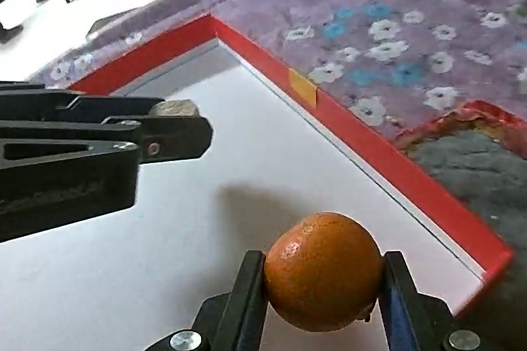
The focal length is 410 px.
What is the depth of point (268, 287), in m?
0.106
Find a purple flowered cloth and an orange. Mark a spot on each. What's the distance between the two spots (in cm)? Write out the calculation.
Purple flowered cloth: at (409, 19), depth ≈ 28.8 cm
Orange: at (324, 268), depth ≈ 10.1 cm
Difference in the image plane ≈ 15.1 cm
Depth difference = 28.8 - 10.1 = 18.7 cm
Straight-line distance = √(difference in the image plane² + depth difference²) = √(15.1² + 18.7²) = 24.0 cm
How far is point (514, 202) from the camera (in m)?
0.172
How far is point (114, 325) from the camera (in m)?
0.154
